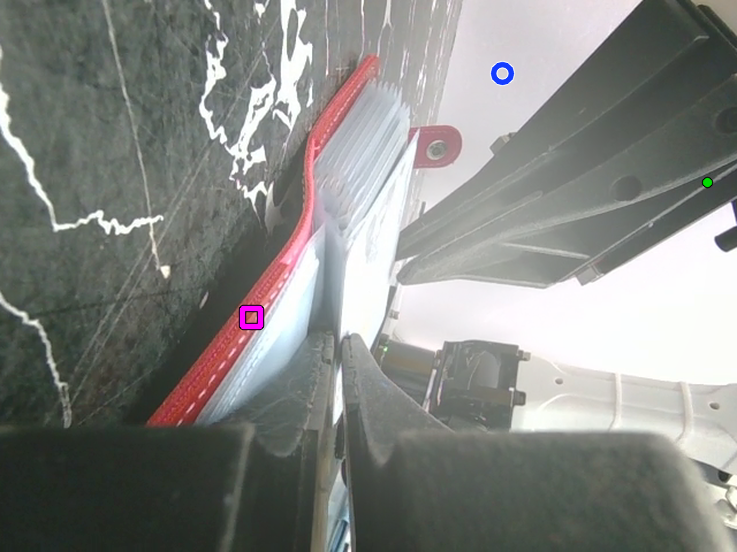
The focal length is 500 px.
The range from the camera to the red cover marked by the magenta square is 0.090 m.
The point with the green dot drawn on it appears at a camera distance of 0.172 m.
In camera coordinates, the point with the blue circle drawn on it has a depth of 0.577 m.
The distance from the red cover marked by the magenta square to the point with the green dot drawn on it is 0.163 m.
